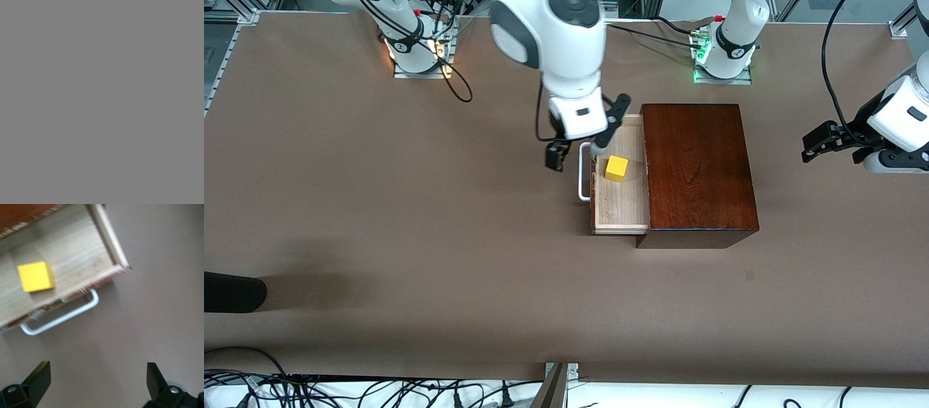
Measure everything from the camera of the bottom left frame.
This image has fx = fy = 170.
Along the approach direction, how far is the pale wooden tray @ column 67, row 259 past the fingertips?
202 mm
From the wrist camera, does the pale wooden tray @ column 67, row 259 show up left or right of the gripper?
Left
